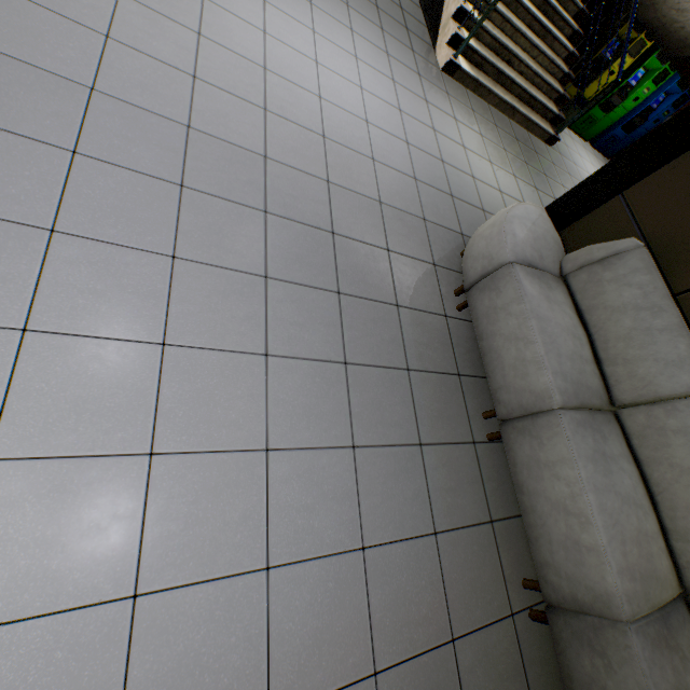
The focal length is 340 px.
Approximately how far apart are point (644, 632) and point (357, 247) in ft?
8.86

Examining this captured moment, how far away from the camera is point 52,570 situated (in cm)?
119

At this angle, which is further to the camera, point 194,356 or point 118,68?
point 118,68

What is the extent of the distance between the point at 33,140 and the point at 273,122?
1520mm

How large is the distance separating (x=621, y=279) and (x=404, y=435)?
1.92 m

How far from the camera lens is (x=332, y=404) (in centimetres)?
198

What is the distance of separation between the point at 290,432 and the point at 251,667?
93 centimetres

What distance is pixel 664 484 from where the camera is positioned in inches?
82.0

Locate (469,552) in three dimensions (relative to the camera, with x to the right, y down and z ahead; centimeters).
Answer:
(75, 125, 208)

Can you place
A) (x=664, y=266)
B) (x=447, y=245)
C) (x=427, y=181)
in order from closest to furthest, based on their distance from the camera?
1. (x=664, y=266)
2. (x=447, y=245)
3. (x=427, y=181)

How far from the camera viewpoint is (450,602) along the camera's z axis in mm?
1894

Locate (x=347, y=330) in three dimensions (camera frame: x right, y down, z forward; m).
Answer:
(0.02, -0.09, 2.24)

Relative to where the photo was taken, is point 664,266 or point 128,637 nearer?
point 128,637

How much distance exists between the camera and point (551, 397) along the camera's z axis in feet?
6.98

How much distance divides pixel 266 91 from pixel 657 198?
9.98 ft

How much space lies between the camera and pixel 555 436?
207cm

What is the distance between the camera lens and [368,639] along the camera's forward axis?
1612 millimetres

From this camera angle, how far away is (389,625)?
66.4 inches

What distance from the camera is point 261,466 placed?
1658mm

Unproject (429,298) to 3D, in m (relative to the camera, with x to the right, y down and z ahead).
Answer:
(0.69, -0.38, 2.79)

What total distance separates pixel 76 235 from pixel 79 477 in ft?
3.58

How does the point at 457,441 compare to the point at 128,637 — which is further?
the point at 457,441

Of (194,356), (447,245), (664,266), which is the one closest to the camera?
(194,356)
